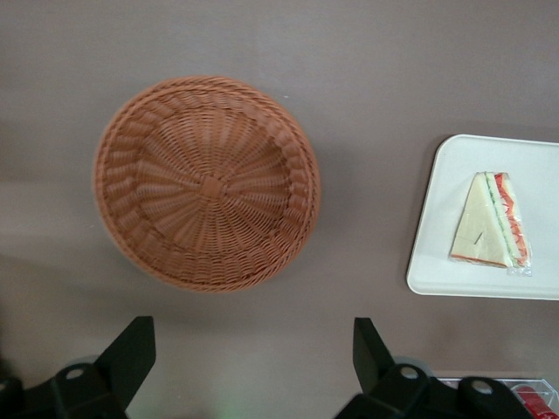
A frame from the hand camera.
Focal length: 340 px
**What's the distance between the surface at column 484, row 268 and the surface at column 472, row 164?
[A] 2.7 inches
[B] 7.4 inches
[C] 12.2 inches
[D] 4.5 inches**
[B] 7.4 inches

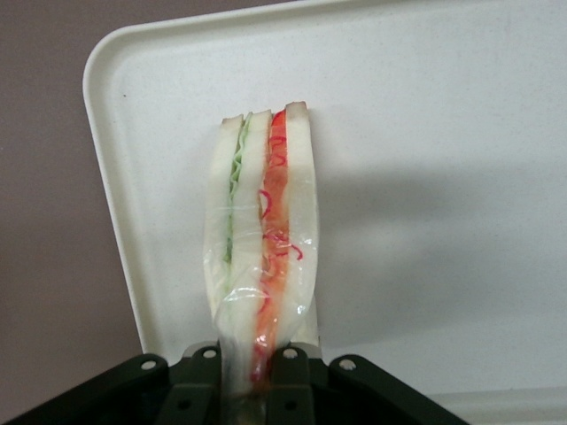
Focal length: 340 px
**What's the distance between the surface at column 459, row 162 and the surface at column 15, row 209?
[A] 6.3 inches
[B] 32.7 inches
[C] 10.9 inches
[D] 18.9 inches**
[C] 10.9 inches

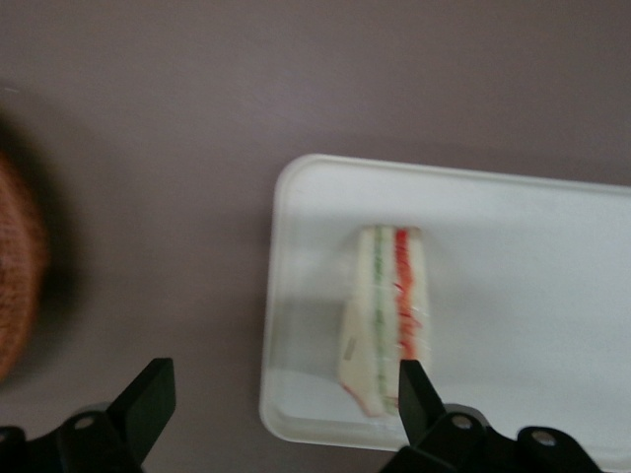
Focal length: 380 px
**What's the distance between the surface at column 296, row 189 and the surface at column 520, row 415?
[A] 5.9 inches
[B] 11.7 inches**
[B] 11.7 inches

